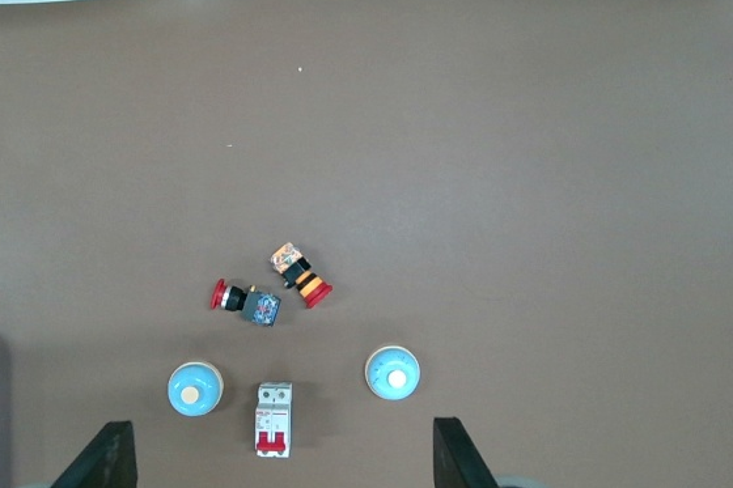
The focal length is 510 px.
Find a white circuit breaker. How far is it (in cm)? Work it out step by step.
Position in the image: (275, 393)
Edge pixels: (273, 382), (273, 457)
Size in pixels = 457 − 382 = 75 px
Real size ≈ 8.0 cm
Depth = focal length × real size / size in pixels = 510 × 8.0 / 75 = 54.4 cm
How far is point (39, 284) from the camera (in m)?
0.616
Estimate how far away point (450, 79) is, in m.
0.621
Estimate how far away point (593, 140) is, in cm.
61.6
